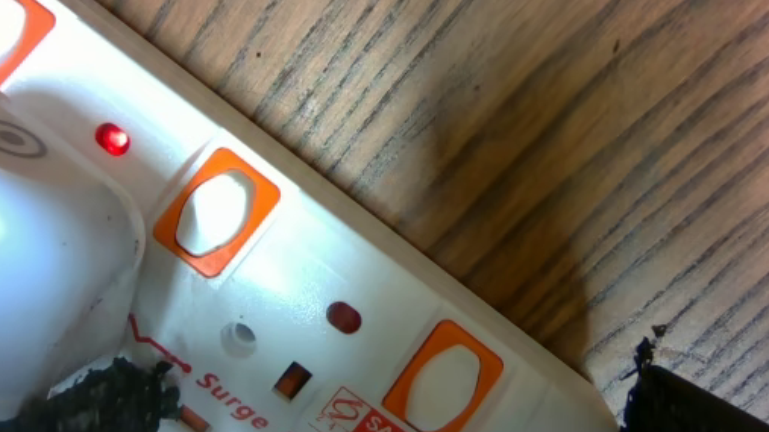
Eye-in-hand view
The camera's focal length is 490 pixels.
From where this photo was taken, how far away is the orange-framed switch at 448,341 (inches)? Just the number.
4

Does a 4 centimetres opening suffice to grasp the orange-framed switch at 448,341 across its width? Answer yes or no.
Yes.

